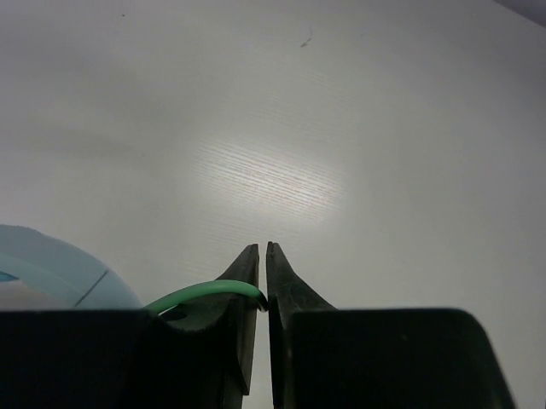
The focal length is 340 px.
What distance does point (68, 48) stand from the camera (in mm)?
332

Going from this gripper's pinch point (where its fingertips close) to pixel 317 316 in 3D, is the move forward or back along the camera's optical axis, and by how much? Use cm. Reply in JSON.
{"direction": "back", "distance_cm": 11.6}

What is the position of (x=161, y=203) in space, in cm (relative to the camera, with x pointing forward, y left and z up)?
(34.3, 11.5, 0.4)

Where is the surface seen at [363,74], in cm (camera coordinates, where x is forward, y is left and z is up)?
(42.1, -11.1, 16.7)

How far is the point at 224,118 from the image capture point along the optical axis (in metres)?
0.368

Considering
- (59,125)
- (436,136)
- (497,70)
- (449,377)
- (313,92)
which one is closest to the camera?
(449,377)

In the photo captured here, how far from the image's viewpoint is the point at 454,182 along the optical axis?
0.443 meters

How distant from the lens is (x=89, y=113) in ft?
1.090

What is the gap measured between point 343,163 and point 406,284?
0.166m

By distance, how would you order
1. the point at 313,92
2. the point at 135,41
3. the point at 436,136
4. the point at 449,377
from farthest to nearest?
the point at 436,136 > the point at 313,92 > the point at 135,41 > the point at 449,377

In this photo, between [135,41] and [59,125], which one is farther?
[135,41]

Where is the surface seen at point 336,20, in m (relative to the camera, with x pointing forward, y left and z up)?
(0.419, -0.077, 0.235)

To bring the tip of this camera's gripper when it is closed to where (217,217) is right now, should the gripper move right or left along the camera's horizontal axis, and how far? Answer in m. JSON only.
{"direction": "left", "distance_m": 0.055}

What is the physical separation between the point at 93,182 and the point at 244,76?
196 millimetres

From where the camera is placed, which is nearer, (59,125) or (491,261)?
(59,125)

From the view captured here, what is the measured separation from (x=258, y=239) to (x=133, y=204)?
13.3cm

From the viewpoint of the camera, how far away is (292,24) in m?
0.402

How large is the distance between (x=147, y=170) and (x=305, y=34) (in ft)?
0.814

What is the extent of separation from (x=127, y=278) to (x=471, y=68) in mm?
519

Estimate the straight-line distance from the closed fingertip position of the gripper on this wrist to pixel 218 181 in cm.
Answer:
22.3

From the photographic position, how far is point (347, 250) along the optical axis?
39.2 centimetres

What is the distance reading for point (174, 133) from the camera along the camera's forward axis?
1.156ft

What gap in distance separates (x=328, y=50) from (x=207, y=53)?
0.147 m

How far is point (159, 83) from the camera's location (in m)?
0.353

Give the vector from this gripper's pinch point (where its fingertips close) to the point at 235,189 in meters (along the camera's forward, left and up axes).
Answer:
(0.215, 0.037, 0.038)

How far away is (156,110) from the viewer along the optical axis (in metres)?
0.350

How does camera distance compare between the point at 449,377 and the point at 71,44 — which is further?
the point at 71,44
